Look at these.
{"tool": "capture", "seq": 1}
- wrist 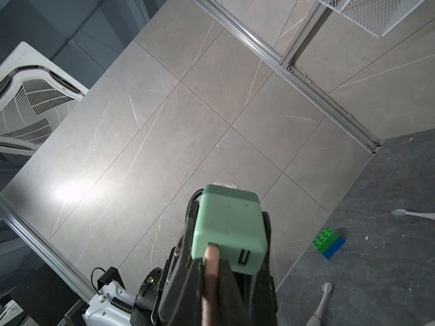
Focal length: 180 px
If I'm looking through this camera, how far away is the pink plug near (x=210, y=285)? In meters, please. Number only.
0.075
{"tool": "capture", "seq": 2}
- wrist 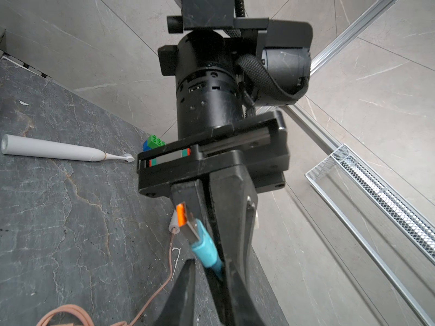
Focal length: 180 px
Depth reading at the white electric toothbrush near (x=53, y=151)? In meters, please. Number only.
0.272
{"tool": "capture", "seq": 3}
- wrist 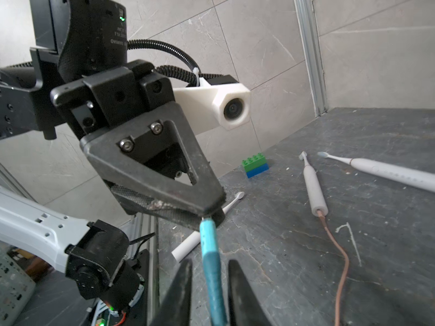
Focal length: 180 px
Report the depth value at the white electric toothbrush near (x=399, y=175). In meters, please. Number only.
0.307
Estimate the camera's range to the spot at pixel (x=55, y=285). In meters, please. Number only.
0.475
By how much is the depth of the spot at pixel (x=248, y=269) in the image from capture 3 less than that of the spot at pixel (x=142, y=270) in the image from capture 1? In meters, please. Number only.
0.322
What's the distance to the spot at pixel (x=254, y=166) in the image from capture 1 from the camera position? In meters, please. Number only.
0.675
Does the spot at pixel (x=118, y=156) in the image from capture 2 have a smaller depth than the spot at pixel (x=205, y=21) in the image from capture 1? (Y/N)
Y
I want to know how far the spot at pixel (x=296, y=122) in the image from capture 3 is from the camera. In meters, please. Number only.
0.722
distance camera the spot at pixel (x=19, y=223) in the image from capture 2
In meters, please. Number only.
0.204
